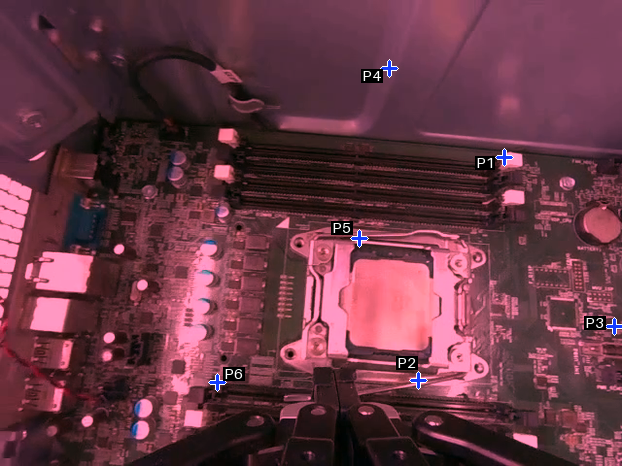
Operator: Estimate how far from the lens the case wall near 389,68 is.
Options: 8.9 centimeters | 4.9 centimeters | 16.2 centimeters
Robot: 16.2 centimeters
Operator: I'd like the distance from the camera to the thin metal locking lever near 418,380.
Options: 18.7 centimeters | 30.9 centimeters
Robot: 18.7 centimeters
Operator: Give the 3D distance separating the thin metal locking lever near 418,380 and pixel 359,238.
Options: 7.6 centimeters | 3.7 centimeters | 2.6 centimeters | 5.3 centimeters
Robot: 7.6 centimeters
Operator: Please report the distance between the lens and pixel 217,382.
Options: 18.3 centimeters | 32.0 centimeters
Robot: 18.3 centimeters
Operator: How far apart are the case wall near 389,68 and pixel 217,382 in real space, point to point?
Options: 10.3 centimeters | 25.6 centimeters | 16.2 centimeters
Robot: 16.2 centimeters
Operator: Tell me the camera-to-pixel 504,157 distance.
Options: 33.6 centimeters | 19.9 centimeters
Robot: 19.9 centimeters
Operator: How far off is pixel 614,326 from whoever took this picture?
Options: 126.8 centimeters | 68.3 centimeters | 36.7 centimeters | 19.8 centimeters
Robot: 19.8 centimeters
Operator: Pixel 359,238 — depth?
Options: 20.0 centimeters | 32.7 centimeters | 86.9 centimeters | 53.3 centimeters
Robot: 20.0 centimeters
